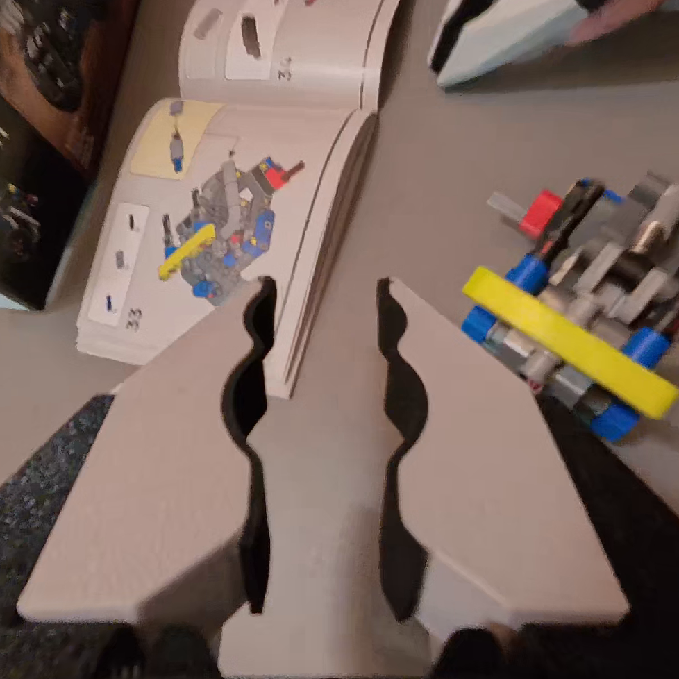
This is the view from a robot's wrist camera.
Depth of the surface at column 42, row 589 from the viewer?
6.4 cm.
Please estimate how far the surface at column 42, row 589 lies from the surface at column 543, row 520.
6.3 cm.
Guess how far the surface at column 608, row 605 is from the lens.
6.4 cm.
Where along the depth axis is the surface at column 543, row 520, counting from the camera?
7.4 cm.
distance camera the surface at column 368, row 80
24.8 cm.
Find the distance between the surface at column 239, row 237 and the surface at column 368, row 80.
9.2 cm.
